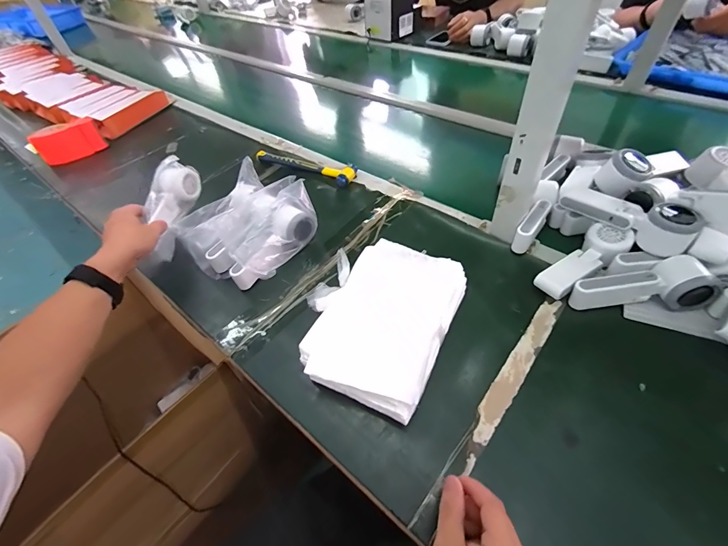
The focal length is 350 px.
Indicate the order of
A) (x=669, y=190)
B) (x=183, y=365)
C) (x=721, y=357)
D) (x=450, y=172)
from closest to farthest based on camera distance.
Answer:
(x=721, y=357) < (x=669, y=190) < (x=183, y=365) < (x=450, y=172)

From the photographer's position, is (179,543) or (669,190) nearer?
(669,190)

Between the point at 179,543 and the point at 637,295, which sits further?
the point at 179,543

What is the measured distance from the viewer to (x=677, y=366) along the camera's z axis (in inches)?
16.54

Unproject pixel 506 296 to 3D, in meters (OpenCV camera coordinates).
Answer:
(0.208, 0.035, 0.505)

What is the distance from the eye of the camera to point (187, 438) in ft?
1.919

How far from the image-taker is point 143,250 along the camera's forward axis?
0.517m

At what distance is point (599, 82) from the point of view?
921 millimetres

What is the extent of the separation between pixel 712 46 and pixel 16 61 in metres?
2.207

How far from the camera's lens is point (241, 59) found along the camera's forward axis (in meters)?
1.344

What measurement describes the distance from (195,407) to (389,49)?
4.290 feet

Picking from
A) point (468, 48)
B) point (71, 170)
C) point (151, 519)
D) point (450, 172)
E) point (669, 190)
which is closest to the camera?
point (669, 190)

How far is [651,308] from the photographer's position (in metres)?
0.464

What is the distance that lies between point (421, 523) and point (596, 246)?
1.424ft

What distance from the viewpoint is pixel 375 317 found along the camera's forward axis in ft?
1.495

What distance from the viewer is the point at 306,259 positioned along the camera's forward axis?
586 mm

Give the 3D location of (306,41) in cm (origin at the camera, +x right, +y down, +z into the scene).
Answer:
(-33.3, -134.6, 201.3)

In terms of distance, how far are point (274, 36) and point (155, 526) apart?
7.315 ft

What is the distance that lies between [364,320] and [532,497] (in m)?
0.321

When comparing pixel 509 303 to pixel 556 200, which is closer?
pixel 509 303

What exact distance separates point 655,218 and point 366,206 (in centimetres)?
43.6

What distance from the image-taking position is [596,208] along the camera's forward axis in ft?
1.662

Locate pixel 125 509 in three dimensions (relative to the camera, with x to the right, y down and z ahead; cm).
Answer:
(-36.9, 36.5, 53.6)
